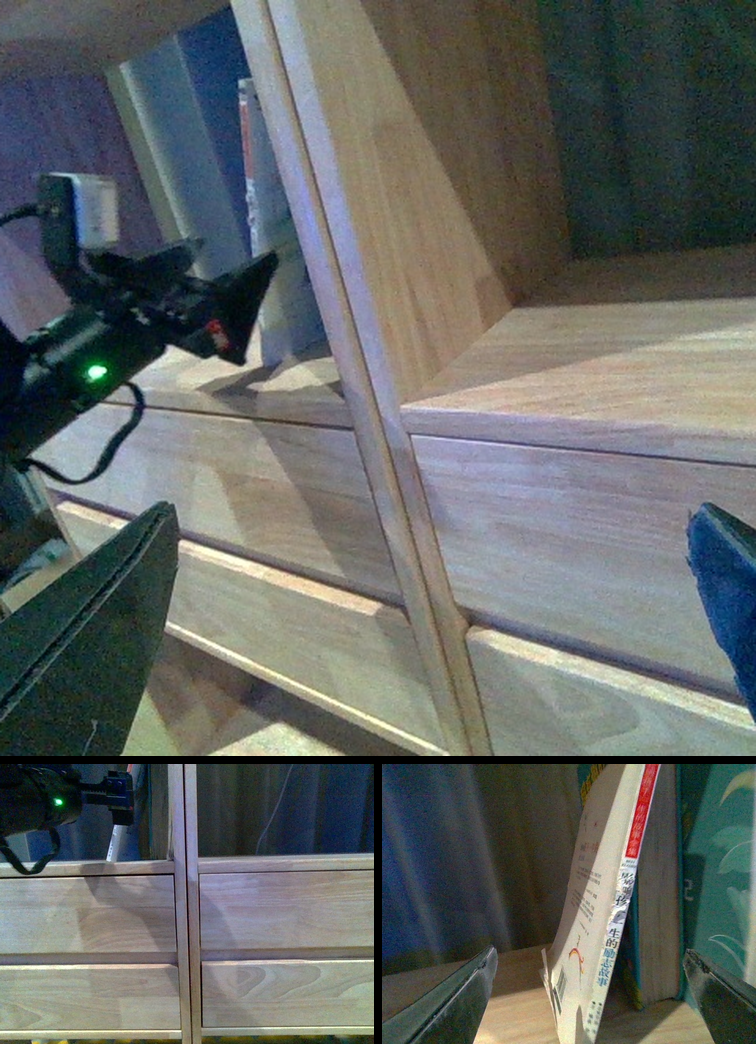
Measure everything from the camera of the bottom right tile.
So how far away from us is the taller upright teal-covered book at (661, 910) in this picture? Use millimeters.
Somewhere near 205mm.
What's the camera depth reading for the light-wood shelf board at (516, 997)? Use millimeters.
294mm or so.
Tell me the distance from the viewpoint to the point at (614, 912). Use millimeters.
Its depth is about 133mm.
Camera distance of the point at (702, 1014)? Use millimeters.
Depth: 89mm.
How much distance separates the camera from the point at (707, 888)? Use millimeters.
Maybe 172mm.
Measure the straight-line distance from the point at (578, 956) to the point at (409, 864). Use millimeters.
Looks like 406mm.
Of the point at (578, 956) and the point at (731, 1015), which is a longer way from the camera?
My answer is the point at (578, 956).
